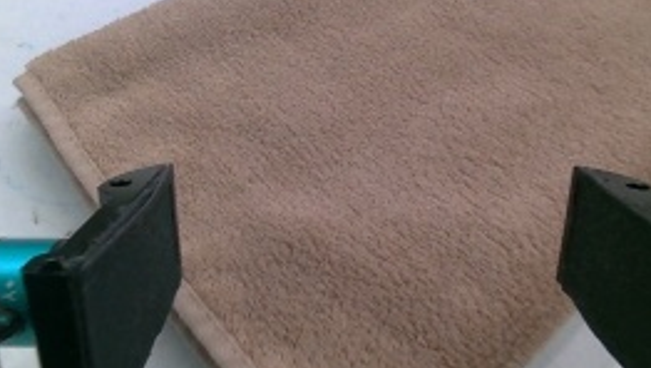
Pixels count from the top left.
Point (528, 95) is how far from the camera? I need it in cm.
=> It's 20.0cm away.
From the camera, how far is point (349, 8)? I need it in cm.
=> Point (349, 8) sits about 21.6cm away.
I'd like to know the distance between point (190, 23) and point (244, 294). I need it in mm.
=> Just about 110mm.
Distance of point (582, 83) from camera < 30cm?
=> yes
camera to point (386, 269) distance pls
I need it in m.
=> Looks like 0.158m.
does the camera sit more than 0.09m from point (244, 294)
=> yes
